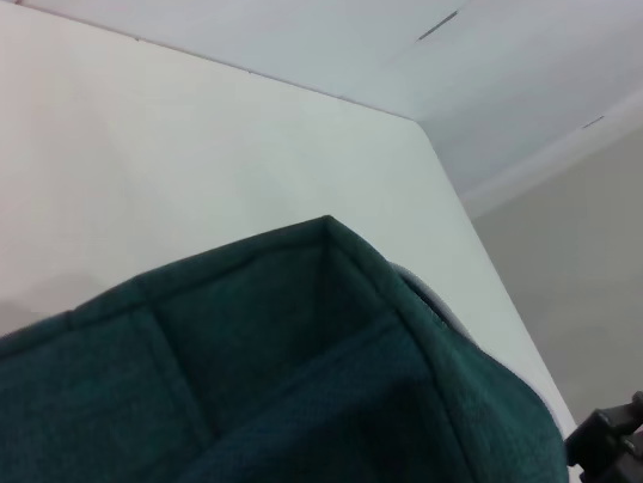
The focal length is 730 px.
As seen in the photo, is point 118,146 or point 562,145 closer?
point 118,146

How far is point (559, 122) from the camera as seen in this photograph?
1.19 metres

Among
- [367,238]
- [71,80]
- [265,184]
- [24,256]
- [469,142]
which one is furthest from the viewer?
[469,142]

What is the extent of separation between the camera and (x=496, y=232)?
1.62m

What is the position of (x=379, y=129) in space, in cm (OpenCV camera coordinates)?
(6.5, -12.6, 82.2)

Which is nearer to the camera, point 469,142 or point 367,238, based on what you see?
point 367,238

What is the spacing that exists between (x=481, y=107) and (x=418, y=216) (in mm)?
253

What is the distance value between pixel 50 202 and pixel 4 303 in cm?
7.0

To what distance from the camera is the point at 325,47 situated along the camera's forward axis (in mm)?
647

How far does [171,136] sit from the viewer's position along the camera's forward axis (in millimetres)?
501

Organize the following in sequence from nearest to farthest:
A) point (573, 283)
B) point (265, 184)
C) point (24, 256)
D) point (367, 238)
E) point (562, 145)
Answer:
point (24, 256) < point (265, 184) < point (367, 238) < point (562, 145) < point (573, 283)

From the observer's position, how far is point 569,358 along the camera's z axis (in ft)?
5.35

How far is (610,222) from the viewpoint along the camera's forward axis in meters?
1.52

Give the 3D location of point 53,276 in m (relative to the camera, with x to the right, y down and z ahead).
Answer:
(-0.133, 0.018, 0.364)

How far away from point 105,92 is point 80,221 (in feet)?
0.36

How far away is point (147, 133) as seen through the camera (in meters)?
0.48

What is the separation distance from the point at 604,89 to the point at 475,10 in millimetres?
500

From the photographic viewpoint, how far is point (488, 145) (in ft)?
3.77

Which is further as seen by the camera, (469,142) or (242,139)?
(469,142)

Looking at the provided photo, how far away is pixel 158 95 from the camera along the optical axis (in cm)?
51.2

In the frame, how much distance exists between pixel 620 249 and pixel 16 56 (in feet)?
4.49

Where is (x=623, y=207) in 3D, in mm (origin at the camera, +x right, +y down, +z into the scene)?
(617, -69, 1494)

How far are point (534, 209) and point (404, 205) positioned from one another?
87.0cm
